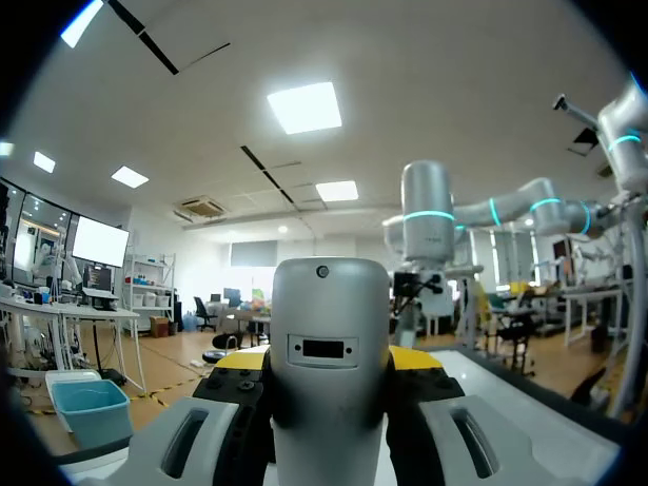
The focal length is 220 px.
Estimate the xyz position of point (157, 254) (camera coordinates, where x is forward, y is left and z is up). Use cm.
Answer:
(388.9, 364.5, -20.6)

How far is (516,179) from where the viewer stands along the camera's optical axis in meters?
2.575

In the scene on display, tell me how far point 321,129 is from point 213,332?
466.0 cm

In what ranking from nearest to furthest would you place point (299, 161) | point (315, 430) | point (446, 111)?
1. point (315, 430)
2. point (446, 111)
3. point (299, 161)

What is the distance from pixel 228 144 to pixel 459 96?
2523mm

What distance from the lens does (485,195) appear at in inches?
128.10

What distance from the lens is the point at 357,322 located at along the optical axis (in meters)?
0.074

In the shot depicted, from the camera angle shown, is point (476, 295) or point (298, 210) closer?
point (476, 295)

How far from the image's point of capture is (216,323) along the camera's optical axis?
4.705 metres

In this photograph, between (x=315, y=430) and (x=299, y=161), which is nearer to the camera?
(x=315, y=430)

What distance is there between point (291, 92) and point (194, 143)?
135.8 cm

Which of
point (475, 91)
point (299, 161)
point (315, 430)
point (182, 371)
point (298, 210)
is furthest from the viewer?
point (298, 210)

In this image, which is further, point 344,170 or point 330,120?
point 344,170

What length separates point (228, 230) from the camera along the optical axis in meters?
4.926

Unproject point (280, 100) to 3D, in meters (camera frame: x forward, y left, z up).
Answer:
(1.671, 0.394, 1.267)

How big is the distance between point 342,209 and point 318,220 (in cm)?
66.6

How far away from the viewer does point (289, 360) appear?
0.243 feet

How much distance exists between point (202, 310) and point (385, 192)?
4.706m

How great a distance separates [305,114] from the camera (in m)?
1.869

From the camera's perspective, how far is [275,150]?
2481 mm

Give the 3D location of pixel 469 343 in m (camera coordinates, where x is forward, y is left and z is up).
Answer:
(1.792, -1.508, -1.032)

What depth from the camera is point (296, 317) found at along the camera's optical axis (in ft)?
0.251

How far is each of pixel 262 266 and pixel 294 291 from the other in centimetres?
548.4
